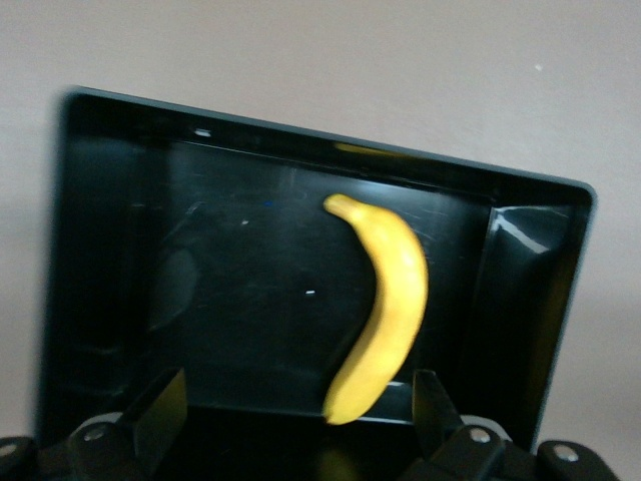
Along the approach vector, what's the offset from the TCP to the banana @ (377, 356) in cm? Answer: 13.4 centimetres forward.
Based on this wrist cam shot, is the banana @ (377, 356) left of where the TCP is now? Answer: no
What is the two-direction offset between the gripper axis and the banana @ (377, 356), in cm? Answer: 5.1 centimetres right, 3.6 centimetres down.
